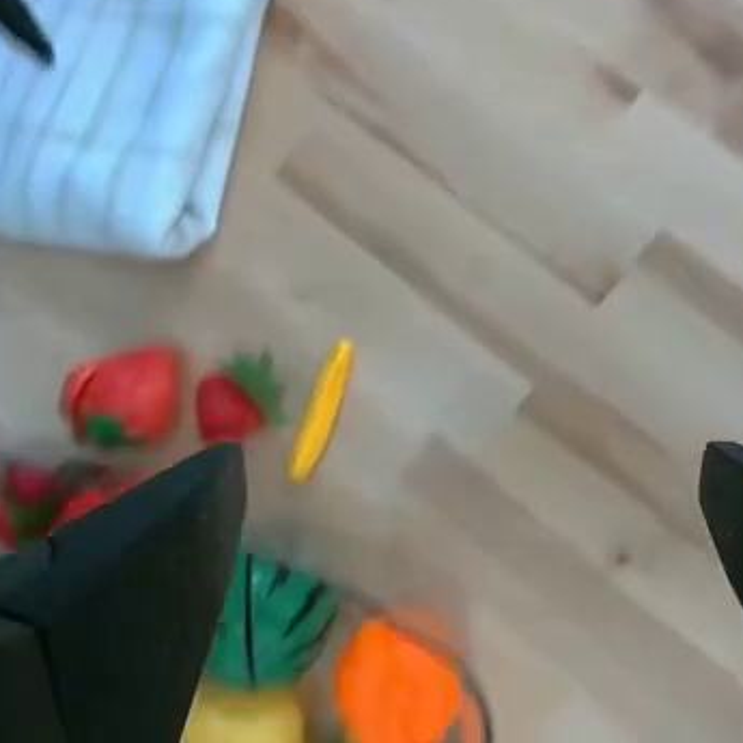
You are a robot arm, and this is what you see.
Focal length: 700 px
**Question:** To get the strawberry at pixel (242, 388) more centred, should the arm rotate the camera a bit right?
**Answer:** No.

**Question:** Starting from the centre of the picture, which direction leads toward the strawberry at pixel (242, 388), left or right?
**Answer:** Left.

